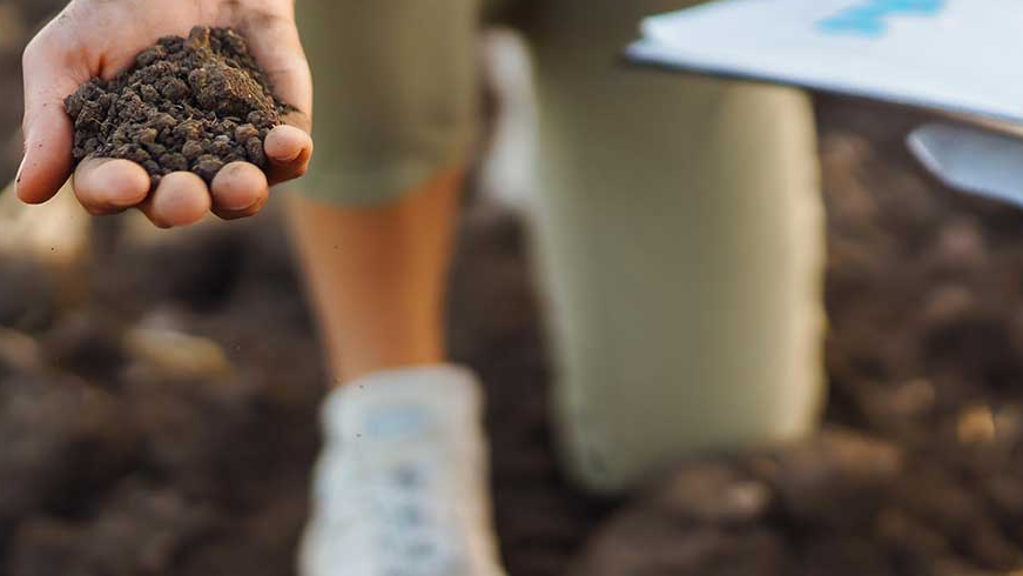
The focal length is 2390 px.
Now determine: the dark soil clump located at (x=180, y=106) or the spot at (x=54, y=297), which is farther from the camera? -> the spot at (x=54, y=297)
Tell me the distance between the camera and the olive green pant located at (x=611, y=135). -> 44.3 in
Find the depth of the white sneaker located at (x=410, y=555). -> 40.2 in
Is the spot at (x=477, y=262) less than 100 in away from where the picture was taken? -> yes
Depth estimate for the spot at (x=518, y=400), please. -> 48.4 in
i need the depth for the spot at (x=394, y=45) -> 38.6 in
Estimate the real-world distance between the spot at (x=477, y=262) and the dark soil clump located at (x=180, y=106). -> 24.4 in
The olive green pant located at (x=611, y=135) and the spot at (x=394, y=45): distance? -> 7.0 in
